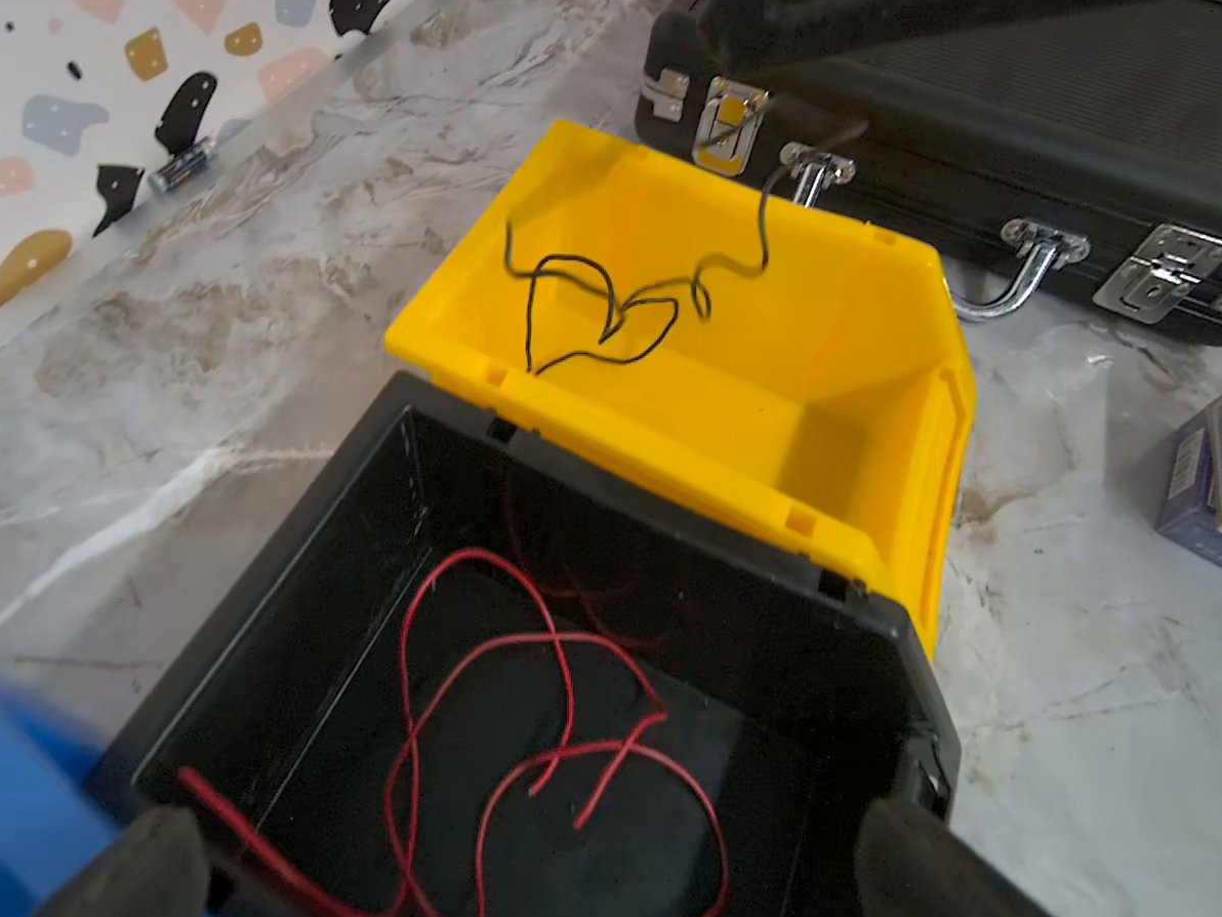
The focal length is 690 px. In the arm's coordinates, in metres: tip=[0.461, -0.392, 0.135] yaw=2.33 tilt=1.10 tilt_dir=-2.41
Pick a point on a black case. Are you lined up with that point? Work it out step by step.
Black case: at (1125, 122)
Going straight down, the gripper lands at: (509, 911)
Error right in the image ~ 0.265 m
Error up in the image ~ 0.268 m
Image right, in the arm's axes = (cos(yaw), sin(yaw)) = (cos(2.33), sin(2.33)) = (-0.688, 0.725)
Image up, in the arm's axes = (-sin(yaw), cos(yaw)) = (-0.725, -0.688)
Move = error right * image right + error up * image up = 0.265 * (-0.688, 0.725) + 0.268 * (-0.725, -0.688) = (-0.377, 0.008) m
Target = tip + move = (0.461, -0.392) + (-0.377, 0.008) = (0.084, -0.384) m
Distance to move = sqrt((-0.377)**2 + 0.008**2) = 0.377 m
Lined up (within 0.02 m)? 0.377 >= 0.02, so no
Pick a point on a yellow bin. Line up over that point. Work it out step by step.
Yellow bin: at (789, 416)
Going straight down, the gripper lands at: (509, 911)
Error right in the image ~ 0.109 m
Error up in the image ~ 0.154 m
Image right, in the arm's axes = (cos(yaw), sin(yaw)) = (cos(2.33), sin(2.33)) = (-0.688, 0.725)
Image up, in the arm's axes = (-sin(yaw), cos(yaw)) = (-0.725, -0.688)
Move = error right * image right + error up * image up = 0.109 * (-0.688, 0.725) + 0.154 * (-0.725, -0.688) = (-0.187, -0.027) m
Target = tip + move = (0.461, -0.392) + (-0.187, -0.027) = (0.274, -0.419) m
Distance to move = sqrt((-0.187)**2 + (-0.027)**2) = 0.189 m
Lined up already (within 0.02 m)? 0.189 >= 0.02, so no
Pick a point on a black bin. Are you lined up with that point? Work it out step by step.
Black bin: at (782, 661)
Going straight down, the gripper lands at: (509, 911)
Error right in the image ~ 0.070 m
Error up in the image ~ 0.049 m
Image right, in the arm's axes = (cos(yaw), sin(yaw)) = (cos(2.33), sin(2.33)) = (-0.688, 0.725)
Image up, in the arm's axes = (-sin(yaw), cos(yaw)) = (-0.725, -0.688)
Move = error right * image right + error up * image up = 0.070 * (-0.688, 0.725) + 0.049 * (-0.725, -0.688) = (-0.084, 0.017) m
Target = tip + move = (0.461, -0.392) + (-0.084, 0.017) = (0.377, -0.375) m
Distance to move = sqrt((-0.084)**2 + 0.017**2) = 0.086 m
Lined up (within 0.02 m)? 0.086 >= 0.02, so no
